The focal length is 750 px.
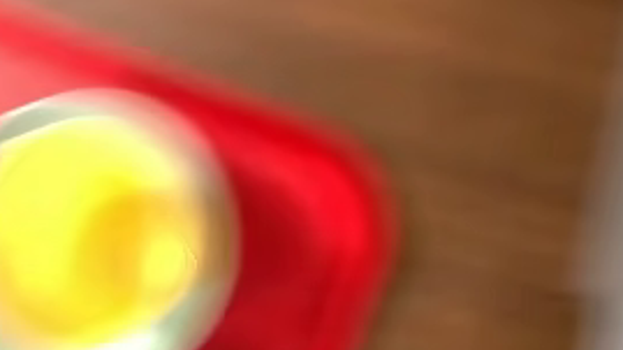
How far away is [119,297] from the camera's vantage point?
252mm

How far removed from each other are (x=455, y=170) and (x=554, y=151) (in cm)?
4.3

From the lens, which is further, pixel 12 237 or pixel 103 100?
pixel 103 100

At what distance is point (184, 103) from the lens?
1.117 ft

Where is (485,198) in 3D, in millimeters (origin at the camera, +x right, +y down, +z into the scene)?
(74, 10, 323)

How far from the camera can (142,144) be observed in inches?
9.92

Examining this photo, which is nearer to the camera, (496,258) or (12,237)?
(12,237)

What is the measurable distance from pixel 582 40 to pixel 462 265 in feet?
0.362

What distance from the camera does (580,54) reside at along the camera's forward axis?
32.6 centimetres

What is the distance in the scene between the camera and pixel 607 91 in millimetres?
323

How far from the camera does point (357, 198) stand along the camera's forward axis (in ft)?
1.073

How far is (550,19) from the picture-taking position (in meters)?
0.329

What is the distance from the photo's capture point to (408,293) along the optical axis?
12.67 inches

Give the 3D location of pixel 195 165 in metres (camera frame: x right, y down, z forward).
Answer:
(-0.052, -0.004, 0.336)

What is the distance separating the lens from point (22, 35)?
35.3 cm

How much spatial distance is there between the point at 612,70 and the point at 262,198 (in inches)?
6.31

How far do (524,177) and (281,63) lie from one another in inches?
4.63

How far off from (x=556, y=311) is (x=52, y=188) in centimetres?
20.6

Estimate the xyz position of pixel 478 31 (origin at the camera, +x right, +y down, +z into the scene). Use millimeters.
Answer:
(73, -63, 332)

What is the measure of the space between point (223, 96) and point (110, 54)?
59mm
